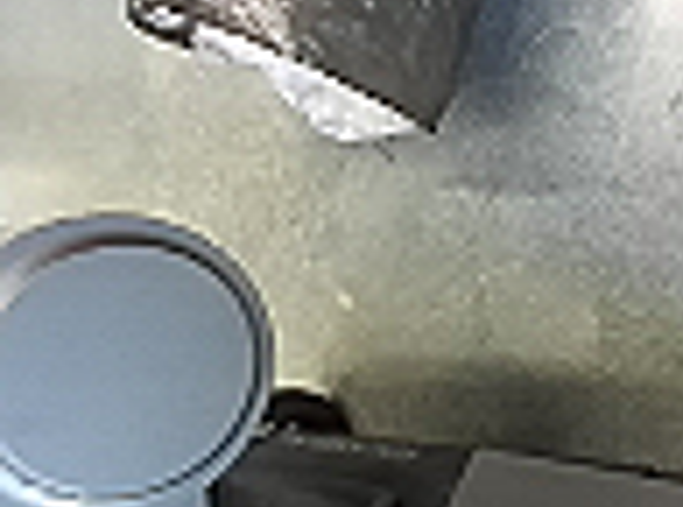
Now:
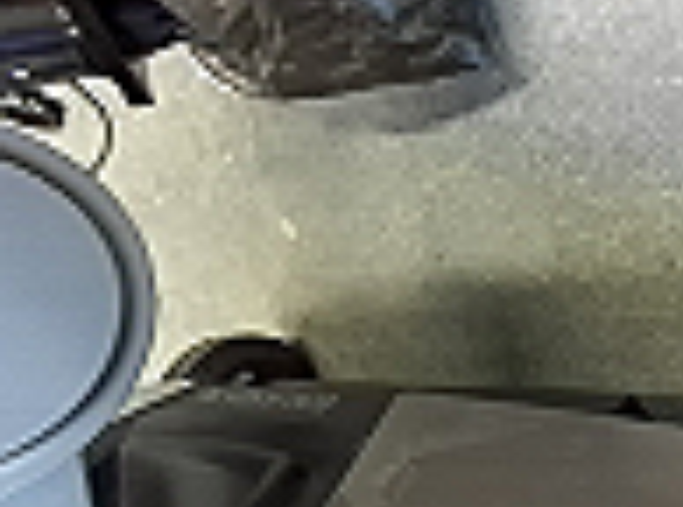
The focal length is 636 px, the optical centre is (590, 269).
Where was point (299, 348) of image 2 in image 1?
[337, 405]
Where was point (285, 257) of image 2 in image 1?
[336, 323]
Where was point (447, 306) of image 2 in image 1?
[484, 381]
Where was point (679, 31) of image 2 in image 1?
out of view
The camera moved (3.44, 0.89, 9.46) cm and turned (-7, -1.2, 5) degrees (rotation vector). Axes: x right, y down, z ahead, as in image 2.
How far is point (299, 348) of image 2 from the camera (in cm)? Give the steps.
Match in image 1: (337, 405)
Lens distortion: small
With the camera's turn undone = (337, 405) rotated by (7, 1.2, -5) degrees = (366, 345)
Disparity in x = 366 - 299 = 67 px
Pixels from centre = 366 - 590 = -224 px
Depth = (focal length · move right - pixels from centre · move ahead) / disparity = (636 · 3.44 - (-224) · 9.46) / 67 = (2187.84 - (-2119.04)) / 67 = 4306.88 / 67 = 64.3 cm
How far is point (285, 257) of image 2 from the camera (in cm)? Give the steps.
Match in image 1: (336, 323)
Lens distortion: small
With the camera's turn undone = (336, 323) rotated by (7, 1.2, -5) degrees = (355, 266)
Disparity in x = 355 - 285 = 70 px
Pixels from centre = 355 - 590 = -235 px
Depth = (focal length · move right - pixels from centre · move ahead) / disparity = (636 · 3.44 - (-235) · 9.46) / 70 = (2187.84 - (-2223.1)) / 70 = 4410.94 / 70 = 63.0 cm
